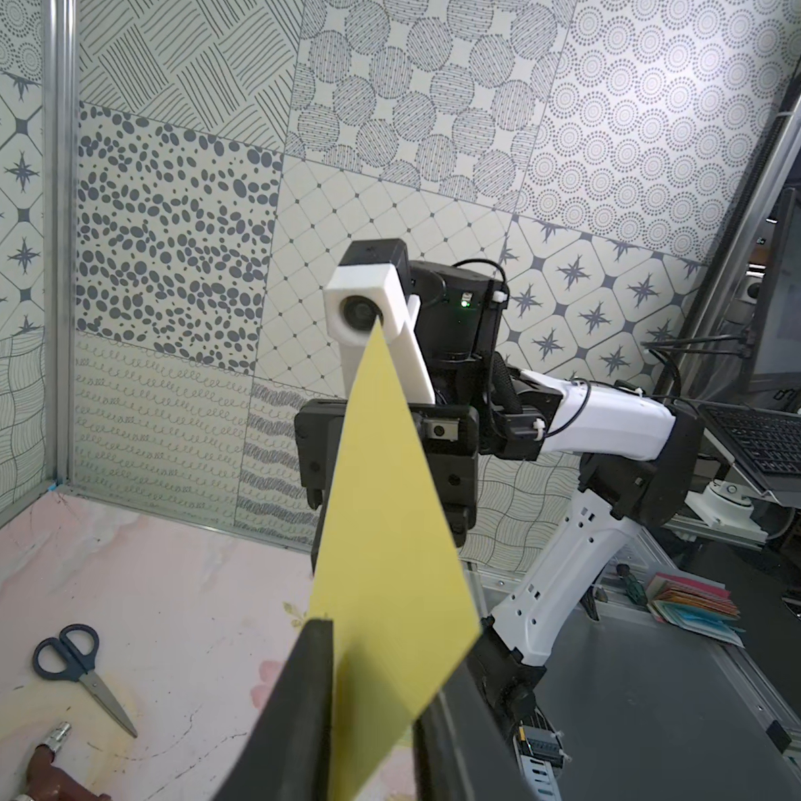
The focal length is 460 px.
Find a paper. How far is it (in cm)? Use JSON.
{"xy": [391, 591], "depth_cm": 8.5}
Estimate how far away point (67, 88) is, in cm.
67.7
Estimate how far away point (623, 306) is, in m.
0.736
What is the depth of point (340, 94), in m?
0.655
